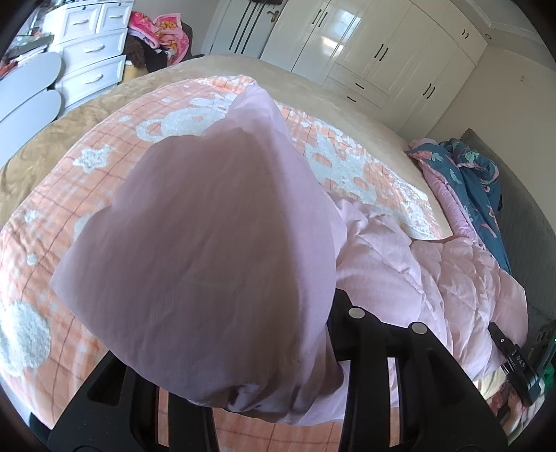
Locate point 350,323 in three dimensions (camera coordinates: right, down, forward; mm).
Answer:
(27, 38, 70)

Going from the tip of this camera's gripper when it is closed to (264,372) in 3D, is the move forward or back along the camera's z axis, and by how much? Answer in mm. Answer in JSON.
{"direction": "back", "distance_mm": 75}

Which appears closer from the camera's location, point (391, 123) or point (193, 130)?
point (193, 130)

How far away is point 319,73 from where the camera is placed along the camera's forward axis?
1995 millimetres

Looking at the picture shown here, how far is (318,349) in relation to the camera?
6.4 cm

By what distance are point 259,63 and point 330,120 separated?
74.8 cm

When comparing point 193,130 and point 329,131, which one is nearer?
point 193,130

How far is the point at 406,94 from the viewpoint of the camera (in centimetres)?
193.2

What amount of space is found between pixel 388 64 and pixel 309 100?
187.9 centimetres

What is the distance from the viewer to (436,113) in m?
1.96

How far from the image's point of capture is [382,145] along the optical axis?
963mm

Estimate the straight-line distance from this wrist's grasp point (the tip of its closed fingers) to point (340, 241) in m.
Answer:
0.05

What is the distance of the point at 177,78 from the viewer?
0.50 metres

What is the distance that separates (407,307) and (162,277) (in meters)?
0.15

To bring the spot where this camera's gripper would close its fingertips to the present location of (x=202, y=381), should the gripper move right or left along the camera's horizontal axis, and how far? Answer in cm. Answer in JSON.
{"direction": "left", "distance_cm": 2.3}

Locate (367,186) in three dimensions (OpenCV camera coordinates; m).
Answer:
(0.244, -0.098, 0.545)

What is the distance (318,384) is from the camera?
0.06 metres

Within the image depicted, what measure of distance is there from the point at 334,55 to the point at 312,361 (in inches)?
104.46

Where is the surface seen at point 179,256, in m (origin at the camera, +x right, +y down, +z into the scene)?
(-0.035, 0.012, 0.070)

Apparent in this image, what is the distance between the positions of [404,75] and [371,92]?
0.51m

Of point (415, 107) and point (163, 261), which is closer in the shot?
point (163, 261)

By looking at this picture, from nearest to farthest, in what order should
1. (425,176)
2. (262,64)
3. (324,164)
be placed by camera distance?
(324,164) < (425,176) < (262,64)

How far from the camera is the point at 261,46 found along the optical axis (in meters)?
2.14

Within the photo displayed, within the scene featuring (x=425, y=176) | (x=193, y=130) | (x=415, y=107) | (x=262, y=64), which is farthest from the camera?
(x=415, y=107)

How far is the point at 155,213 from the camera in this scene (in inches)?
2.96

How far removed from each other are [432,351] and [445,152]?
1.55m

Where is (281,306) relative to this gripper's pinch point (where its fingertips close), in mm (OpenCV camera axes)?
(1, -7, -64)
